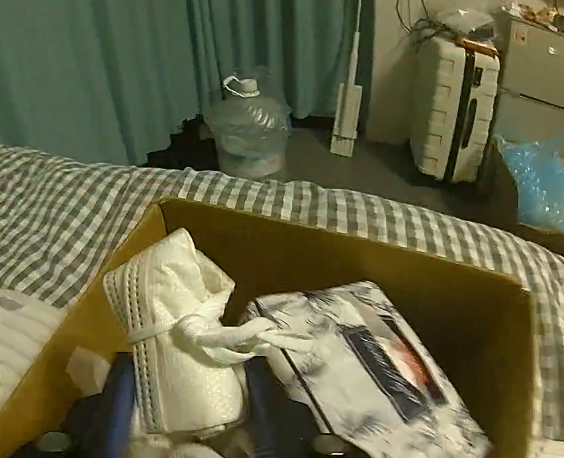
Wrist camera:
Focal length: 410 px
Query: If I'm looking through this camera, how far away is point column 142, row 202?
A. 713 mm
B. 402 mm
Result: B
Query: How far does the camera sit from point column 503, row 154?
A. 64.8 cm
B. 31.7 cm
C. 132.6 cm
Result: C
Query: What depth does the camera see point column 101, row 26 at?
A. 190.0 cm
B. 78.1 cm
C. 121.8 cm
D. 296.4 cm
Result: C
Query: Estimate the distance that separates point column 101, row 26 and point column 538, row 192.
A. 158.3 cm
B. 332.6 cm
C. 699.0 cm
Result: A
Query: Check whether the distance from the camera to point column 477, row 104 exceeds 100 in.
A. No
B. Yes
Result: A
